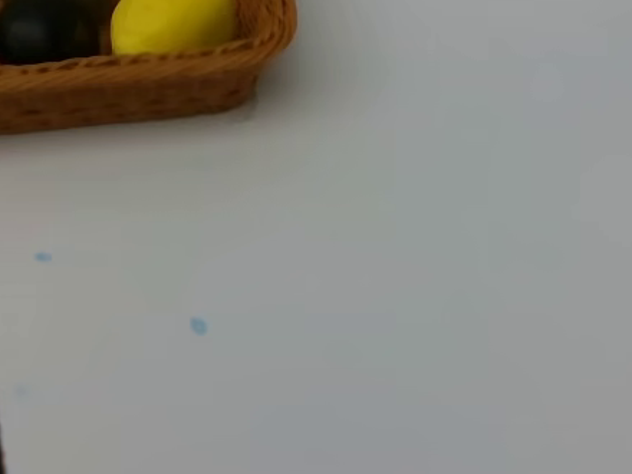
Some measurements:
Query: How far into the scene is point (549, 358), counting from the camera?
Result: 43.3 cm from the camera.
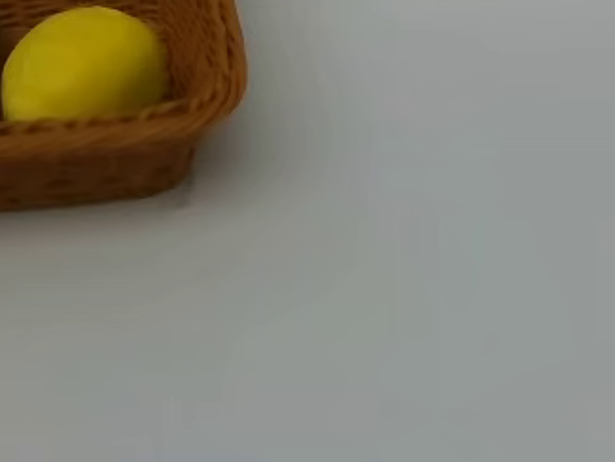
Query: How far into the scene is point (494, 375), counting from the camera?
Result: 47.7 cm from the camera.
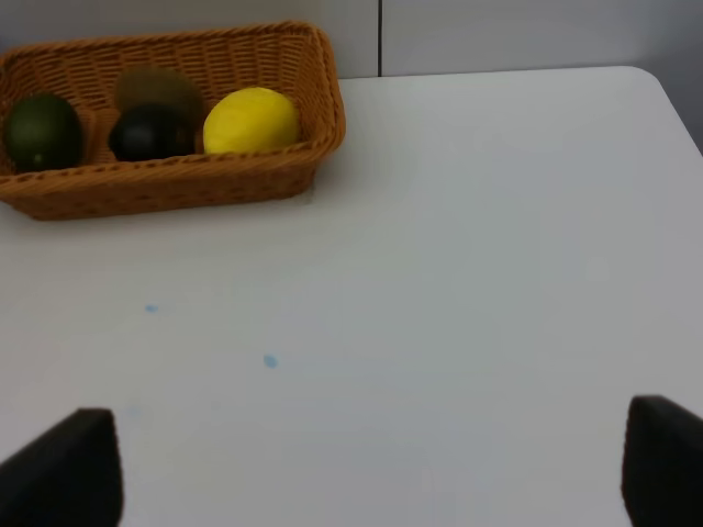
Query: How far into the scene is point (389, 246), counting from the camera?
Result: 51.8 cm from the camera.
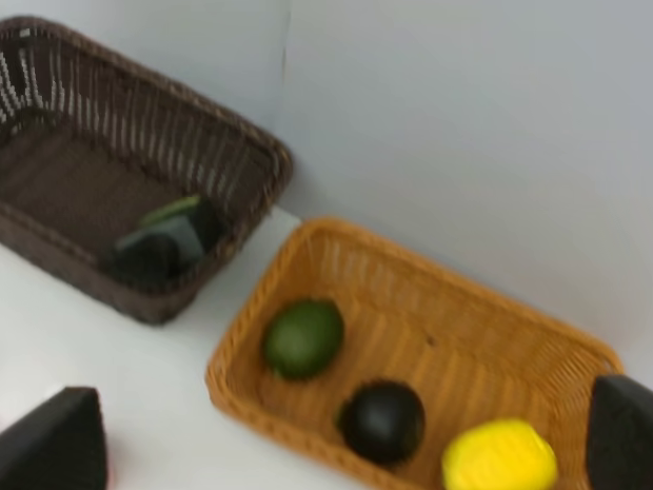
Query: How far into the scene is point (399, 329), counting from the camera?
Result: 56.1 cm from the camera.
